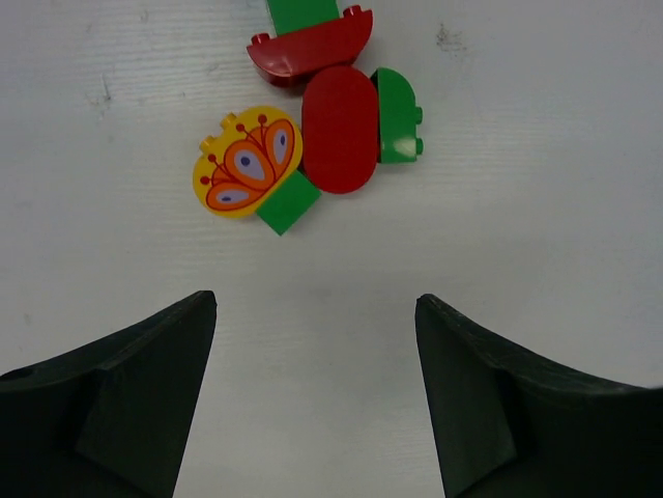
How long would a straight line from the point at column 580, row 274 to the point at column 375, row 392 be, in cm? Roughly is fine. I get 16 centimeters.
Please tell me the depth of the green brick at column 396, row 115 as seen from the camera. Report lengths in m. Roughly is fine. Roughly 0.20 meters.
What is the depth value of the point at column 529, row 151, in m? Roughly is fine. That's 0.25 meters.
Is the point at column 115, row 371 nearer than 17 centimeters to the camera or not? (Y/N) Y
